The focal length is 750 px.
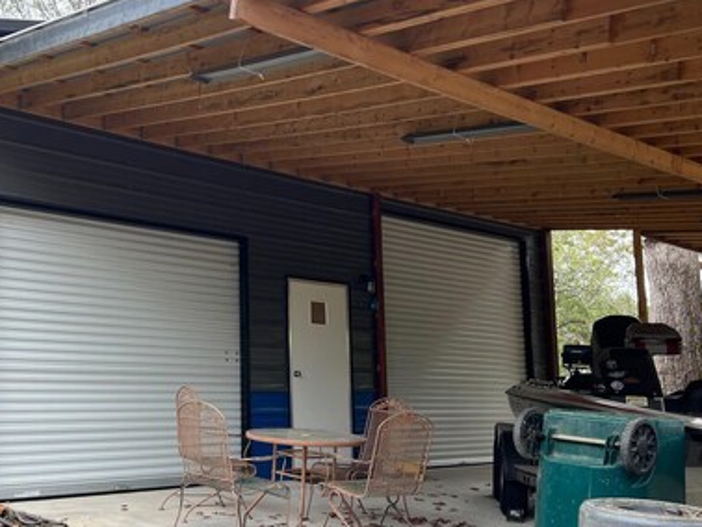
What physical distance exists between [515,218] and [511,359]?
6.09 feet

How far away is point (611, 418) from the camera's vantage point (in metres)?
2.80

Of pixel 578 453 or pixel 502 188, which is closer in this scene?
pixel 578 453

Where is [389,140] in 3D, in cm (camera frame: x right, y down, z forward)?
(31, -104, 643)

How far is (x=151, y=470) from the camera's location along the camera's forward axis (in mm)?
6070

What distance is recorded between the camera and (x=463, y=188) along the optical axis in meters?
8.25

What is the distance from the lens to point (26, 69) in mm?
4935

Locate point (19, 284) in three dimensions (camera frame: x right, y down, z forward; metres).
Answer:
(-2.51, 0.16, 5.43)

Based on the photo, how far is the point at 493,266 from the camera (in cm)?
1005

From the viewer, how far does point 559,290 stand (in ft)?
76.2

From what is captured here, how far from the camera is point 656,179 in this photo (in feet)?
24.5

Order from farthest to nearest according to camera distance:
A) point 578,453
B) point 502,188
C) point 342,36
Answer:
point 502,188
point 342,36
point 578,453

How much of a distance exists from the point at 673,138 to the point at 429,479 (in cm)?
381

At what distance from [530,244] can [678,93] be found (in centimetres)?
557

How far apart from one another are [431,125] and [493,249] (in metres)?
4.32

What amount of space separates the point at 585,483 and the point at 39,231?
4468 millimetres

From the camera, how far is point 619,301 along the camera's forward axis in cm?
2371

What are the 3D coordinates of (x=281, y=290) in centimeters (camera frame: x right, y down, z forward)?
(-69, 26, 727)

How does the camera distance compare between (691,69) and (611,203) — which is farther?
(611,203)

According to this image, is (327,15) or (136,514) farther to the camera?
(136,514)

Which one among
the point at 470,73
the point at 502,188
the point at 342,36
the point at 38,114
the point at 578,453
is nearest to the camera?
the point at 578,453

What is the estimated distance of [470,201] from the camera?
8.90m

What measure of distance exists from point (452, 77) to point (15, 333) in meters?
3.58
